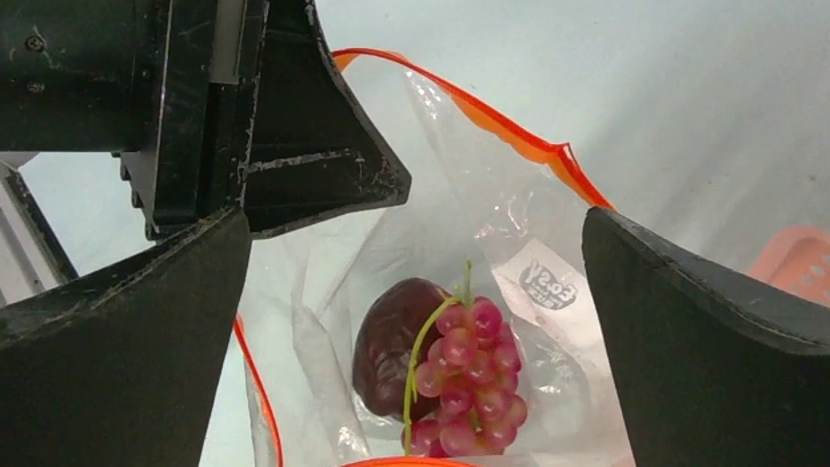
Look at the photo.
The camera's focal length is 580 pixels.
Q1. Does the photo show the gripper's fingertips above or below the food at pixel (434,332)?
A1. above

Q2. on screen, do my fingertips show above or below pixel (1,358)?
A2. above

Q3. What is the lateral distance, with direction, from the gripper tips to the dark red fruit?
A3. 0.9 cm to the left

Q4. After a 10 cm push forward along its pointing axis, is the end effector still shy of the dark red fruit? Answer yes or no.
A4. no

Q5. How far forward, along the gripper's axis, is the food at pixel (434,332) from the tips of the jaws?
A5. ~4.7 cm

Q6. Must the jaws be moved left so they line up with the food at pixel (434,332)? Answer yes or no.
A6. no

